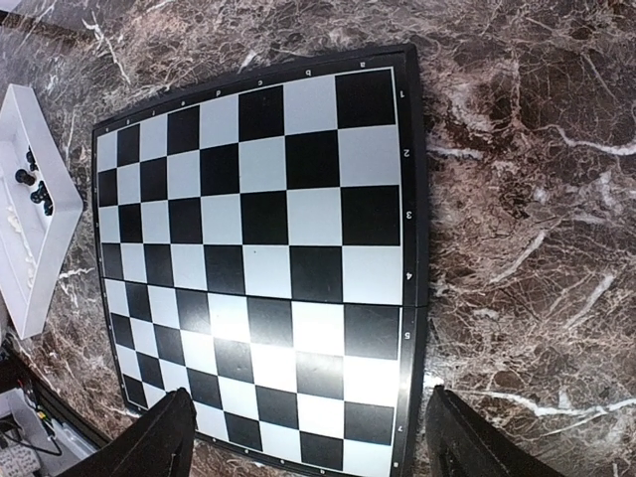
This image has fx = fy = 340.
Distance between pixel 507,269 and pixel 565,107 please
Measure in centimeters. 9.8 centimeters.
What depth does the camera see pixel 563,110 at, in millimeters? 142 millimeters.
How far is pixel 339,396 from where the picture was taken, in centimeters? 19.4 centimeters.
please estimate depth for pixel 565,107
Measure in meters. 0.141 meters.
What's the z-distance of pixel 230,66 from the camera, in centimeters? 21.7 centimeters.
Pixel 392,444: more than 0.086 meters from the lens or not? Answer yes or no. Yes.
